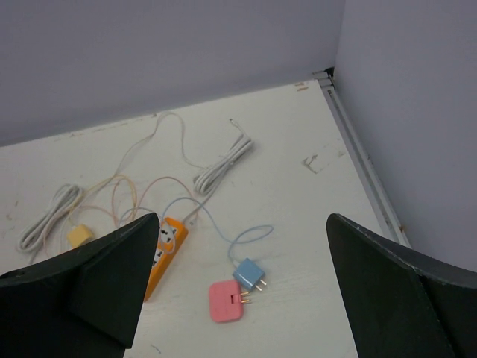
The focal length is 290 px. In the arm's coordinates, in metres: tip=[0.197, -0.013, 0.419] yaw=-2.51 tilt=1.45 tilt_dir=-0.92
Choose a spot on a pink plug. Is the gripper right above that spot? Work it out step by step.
Pink plug: pixel (226, 302)
Going straight down, the gripper lands at: (278, 324)
Offset right in the picture ≈ -0.087 m
Offset up in the picture ≈ 0.035 m
Picture right, in the arm's axes = (cos(yaw), sin(yaw)) = (cos(-2.51), sin(-2.51)) = (-0.807, -0.590)
Picture up, in the arm's axes = (-sin(yaw), cos(yaw)) = (0.590, -0.807)
Move = offset right × picture right + offset up × picture up = -0.087 × (-0.807, -0.590) + 0.035 × (0.590, -0.807) = (0.091, 0.023) m
Goal = tip + move = (0.197, -0.013) + (0.091, 0.023) = (0.288, 0.010) m
Length of the move = √(0.091² + 0.023²) = 0.094 m
Lined up (within 0.02 m)? 0.094 ≥ 0.02, so no
